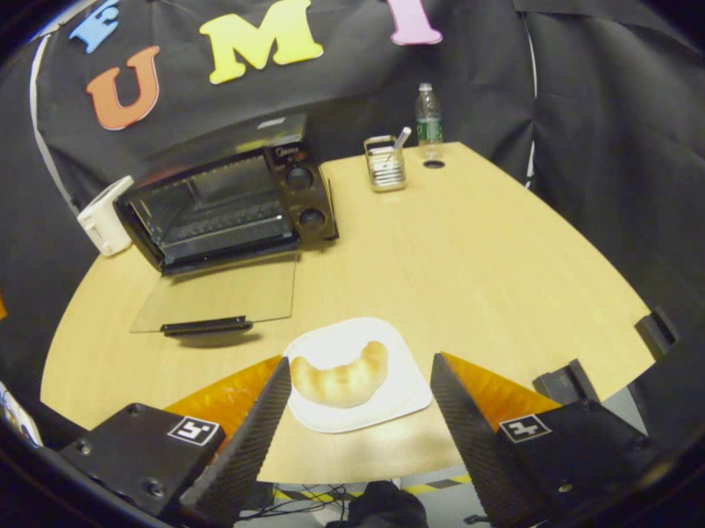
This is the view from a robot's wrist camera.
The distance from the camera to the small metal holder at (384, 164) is 53.1cm.
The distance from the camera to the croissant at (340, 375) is 24.7cm.
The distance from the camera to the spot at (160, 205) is 40.7cm.
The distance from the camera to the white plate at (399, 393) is 23.7cm.
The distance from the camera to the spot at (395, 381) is 24.7cm.
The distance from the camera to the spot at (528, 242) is 36.0cm.
